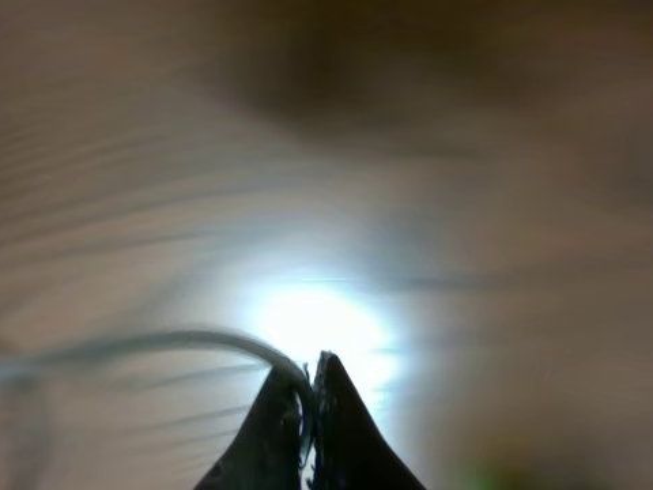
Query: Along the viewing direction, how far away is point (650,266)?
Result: approx. 17.6 centimeters
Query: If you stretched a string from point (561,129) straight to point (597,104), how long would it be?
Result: approx. 1.4 centimeters
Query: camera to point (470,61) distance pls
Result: approx. 15.4 centimeters
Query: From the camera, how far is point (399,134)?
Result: approx. 16.1 centimeters
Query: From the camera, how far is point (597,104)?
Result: approx. 15.9 centimeters
